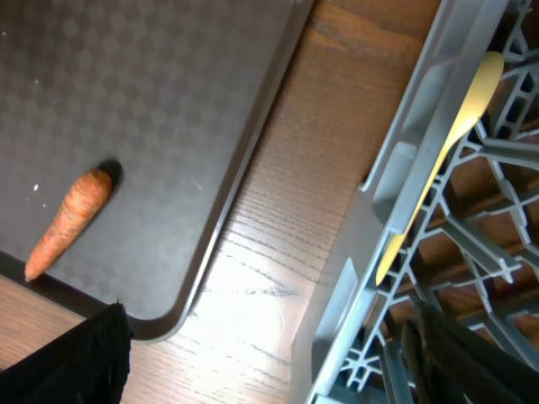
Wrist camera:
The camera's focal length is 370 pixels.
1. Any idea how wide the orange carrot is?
0.9 inches.
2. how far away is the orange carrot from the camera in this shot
10.7 inches.
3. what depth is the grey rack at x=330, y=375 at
7.3 inches.
